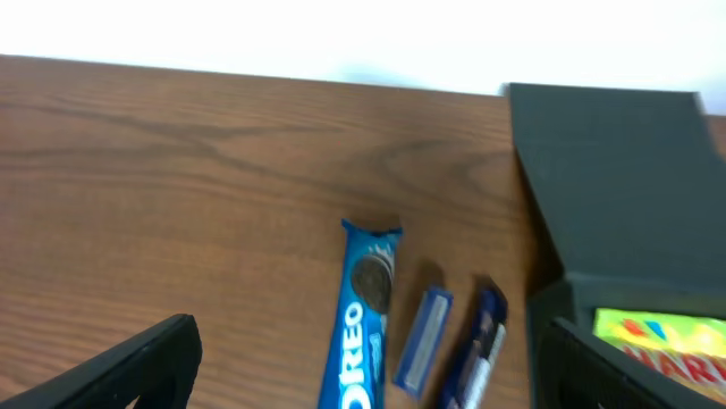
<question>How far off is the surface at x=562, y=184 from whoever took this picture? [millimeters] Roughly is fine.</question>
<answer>Depth: 321 mm.</answer>
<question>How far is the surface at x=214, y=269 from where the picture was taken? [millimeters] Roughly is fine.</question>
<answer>Close to 338 mm.</answer>
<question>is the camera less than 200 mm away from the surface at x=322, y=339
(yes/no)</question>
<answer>No.</answer>
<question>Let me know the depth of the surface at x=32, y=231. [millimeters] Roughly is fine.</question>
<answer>Its depth is about 362 mm.</answer>
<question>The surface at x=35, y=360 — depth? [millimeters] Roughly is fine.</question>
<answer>It's roughly 311 mm from the lens.</answer>
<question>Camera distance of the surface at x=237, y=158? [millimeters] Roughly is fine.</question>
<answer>It's roughly 388 mm from the lens.</answer>
